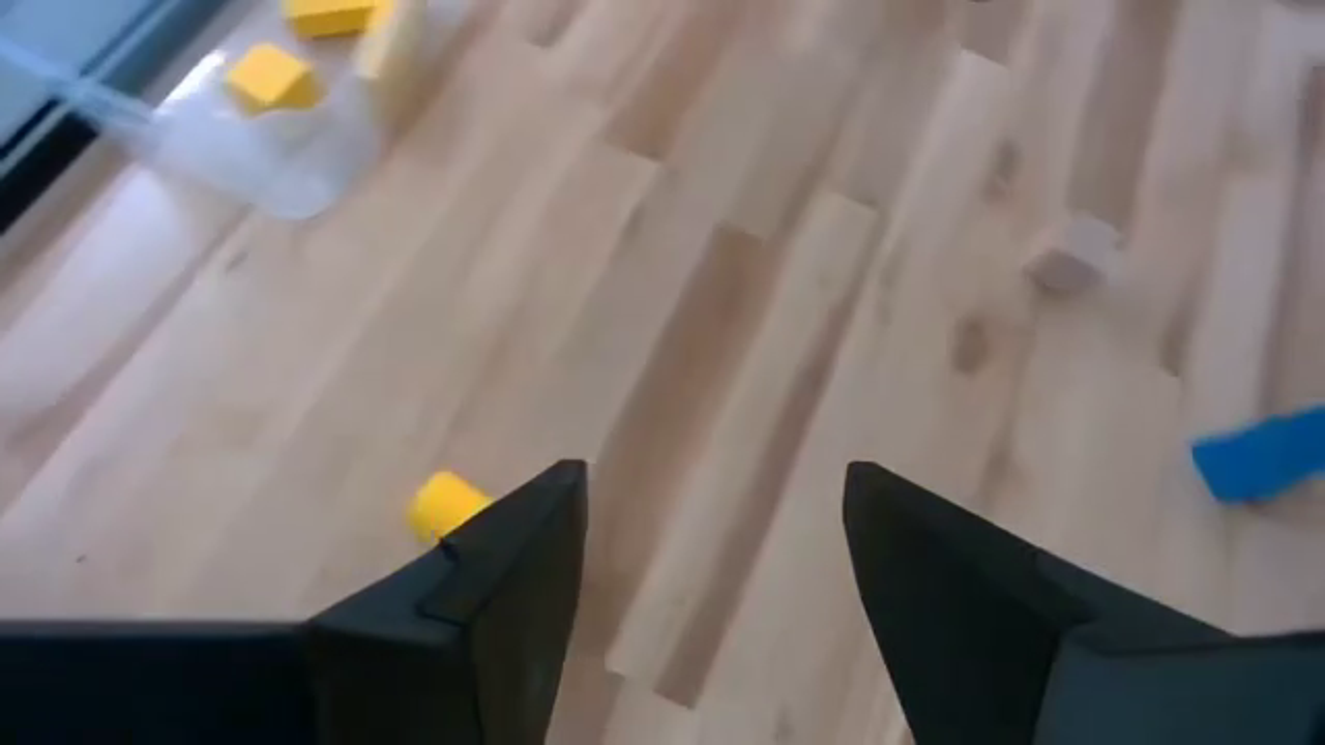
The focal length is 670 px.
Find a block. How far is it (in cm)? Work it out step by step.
Position in the image: (446, 503)
Edges: (410, 526), (471, 482)
Apparent size = sqrt((471 - 410)**2 + (526 - 482)**2) = 75 px
Actual size ~ 3.0 cm
Distance from the camera = focal length * actual size / apparent size = 670 * 3.0 / 75 = 26.8 cm
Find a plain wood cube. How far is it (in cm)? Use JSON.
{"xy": [1075, 257], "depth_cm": 34.6}
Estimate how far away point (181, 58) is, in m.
0.371
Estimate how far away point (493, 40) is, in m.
0.396
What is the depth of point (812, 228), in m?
0.371
